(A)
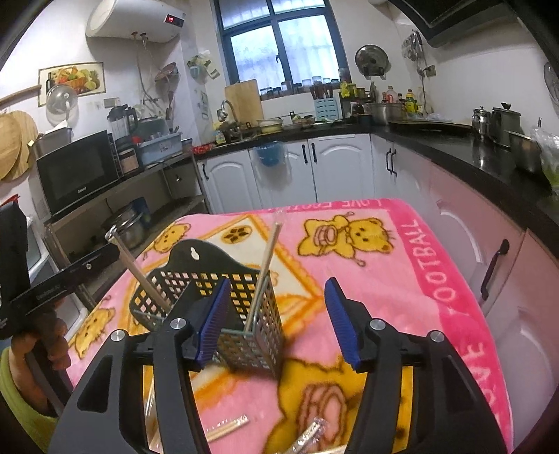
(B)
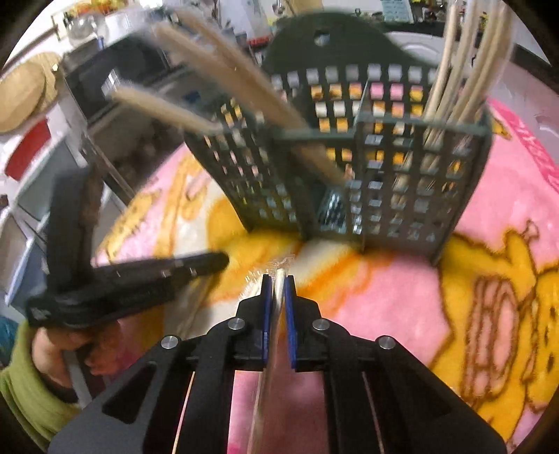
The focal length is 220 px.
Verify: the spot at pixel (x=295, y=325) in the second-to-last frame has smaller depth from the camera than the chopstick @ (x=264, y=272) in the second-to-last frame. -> Nope
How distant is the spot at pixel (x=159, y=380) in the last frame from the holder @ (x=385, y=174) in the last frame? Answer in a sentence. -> The vector from the holder @ (x=385, y=174) in the last frame to the spot at pixel (x=159, y=380) in the last frame has a length of 12.8 cm.
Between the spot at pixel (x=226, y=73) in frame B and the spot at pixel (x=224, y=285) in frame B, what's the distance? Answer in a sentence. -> The 3D distance between the spot at pixel (x=226, y=73) in frame B and the spot at pixel (x=224, y=285) in frame B comes to 15.7 cm.
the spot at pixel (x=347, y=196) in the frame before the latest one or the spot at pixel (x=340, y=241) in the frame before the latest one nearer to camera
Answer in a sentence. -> Between the spot at pixel (x=347, y=196) in the frame before the latest one and the spot at pixel (x=340, y=241) in the frame before the latest one, the one more in the foreground is the spot at pixel (x=340, y=241) in the frame before the latest one.
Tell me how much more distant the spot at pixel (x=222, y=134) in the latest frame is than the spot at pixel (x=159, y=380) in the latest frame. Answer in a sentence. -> Behind the spot at pixel (x=159, y=380) in the latest frame, at a greater camera distance, sits the spot at pixel (x=222, y=134) in the latest frame, by 7.4 cm.
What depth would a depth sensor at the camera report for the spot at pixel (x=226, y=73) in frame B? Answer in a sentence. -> The picture puts the spot at pixel (x=226, y=73) in frame B at a depth of 7.7 cm.
